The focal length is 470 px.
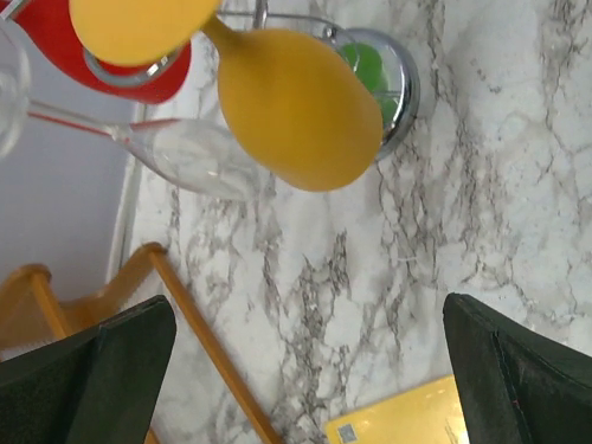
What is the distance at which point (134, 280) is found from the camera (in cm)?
64.0

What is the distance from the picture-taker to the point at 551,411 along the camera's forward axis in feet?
0.247

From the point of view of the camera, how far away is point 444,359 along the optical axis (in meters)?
0.431

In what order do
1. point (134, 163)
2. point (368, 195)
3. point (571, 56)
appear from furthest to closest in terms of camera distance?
point (134, 163), point (368, 195), point (571, 56)

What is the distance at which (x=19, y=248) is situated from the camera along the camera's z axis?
591 mm

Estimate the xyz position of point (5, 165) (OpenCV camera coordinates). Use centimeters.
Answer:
(-33.6, -6.5, 56.5)

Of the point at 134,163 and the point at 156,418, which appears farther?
the point at 134,163

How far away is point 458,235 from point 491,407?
1.144 ft

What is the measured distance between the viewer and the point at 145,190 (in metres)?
0.663

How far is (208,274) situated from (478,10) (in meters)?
0.419

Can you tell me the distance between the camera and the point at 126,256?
0.683 metres

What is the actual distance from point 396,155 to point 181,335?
35.8 centimetres

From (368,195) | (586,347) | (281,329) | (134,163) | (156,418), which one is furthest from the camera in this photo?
(134,163)

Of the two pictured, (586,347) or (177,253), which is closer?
(586,347)

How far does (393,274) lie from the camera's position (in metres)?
0.465

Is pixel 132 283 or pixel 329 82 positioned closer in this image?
pixel 329 82

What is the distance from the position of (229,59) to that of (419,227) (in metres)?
0.289

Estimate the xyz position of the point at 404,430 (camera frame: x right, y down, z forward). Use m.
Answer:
(0.105, 0.202, 0.433)

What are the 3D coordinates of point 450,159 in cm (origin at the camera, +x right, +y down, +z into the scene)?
(15.0, -6.1, 44.3)

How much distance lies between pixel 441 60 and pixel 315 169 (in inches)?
10.20

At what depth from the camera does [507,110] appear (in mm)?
419

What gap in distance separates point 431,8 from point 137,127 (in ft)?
1.065

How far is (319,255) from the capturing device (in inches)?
20.13
